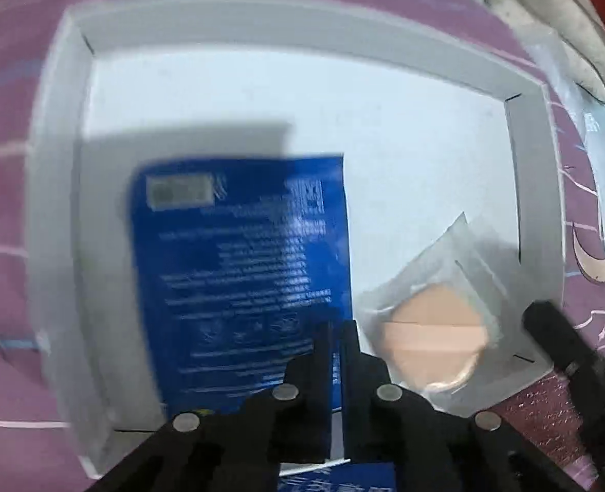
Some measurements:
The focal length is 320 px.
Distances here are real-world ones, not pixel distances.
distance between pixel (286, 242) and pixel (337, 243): 0.023 m.
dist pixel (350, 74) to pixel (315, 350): 0.130 m.
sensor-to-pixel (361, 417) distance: 0.072 m.
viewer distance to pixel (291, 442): 0.066 m.
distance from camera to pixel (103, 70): 0.110 m.
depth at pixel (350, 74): 0.143 m.
